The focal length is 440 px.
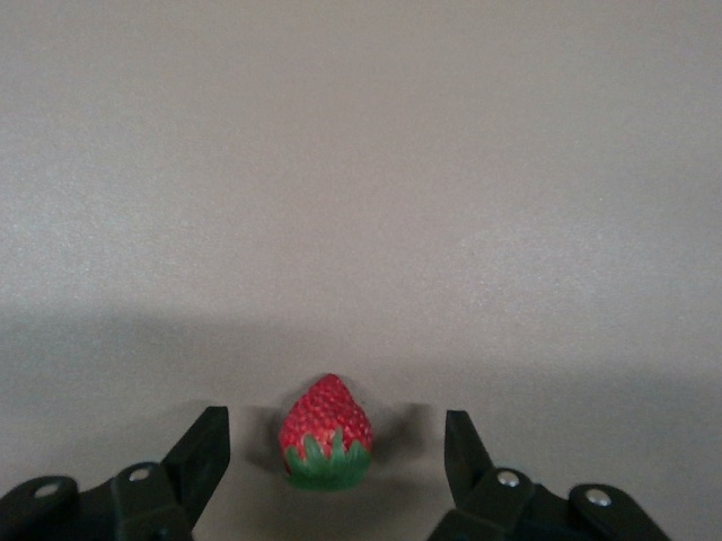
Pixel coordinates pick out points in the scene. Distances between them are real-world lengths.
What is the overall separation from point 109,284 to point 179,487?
84 millimetres

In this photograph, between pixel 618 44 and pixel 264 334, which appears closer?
pixel 264 334

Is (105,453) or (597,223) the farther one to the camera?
(597,223)

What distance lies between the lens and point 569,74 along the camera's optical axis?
18.3 cm

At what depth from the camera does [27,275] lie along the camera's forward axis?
161 mm

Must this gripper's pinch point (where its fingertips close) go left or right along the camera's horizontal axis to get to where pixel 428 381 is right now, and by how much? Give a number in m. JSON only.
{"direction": "right", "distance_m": 0.035}

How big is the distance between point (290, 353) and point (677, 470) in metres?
0.16

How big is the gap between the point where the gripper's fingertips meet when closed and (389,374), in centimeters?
3.2

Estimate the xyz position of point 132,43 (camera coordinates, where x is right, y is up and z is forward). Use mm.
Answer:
(-92, 92, 172)

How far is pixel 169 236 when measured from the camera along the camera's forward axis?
166mm

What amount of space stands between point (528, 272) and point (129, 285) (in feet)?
0.50

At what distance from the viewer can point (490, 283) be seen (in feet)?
0.56

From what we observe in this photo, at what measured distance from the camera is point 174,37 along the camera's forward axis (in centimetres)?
17.3

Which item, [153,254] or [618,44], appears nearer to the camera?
[153,254]

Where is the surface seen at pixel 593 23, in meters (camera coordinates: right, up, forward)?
(0.098, 0.108, 0.186)

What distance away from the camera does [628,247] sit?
177 millimetres

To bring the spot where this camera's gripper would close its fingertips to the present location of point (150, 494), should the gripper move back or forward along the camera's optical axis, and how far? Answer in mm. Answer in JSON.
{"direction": "back", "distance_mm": 63}

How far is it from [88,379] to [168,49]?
0.13 metres

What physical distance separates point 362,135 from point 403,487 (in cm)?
13.6

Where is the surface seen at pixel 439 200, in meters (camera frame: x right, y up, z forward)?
(0.030, 0.030, 0.174)

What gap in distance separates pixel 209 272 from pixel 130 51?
94 millimetres

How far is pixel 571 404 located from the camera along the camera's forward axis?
169 millimetres

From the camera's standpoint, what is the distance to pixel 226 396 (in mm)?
161

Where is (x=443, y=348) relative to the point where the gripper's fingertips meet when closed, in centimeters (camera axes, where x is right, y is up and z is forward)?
(4.1, 3.4, 0.4)

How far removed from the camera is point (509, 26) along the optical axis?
183 millimetres
